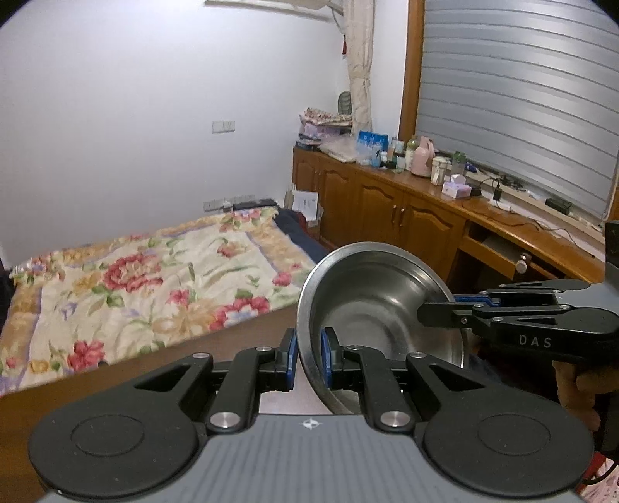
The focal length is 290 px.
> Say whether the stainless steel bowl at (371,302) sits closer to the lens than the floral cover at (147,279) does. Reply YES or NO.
YES.
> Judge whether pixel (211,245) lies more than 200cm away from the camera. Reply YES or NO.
NO.
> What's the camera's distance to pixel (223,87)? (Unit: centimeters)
Approximately 168.2cm.
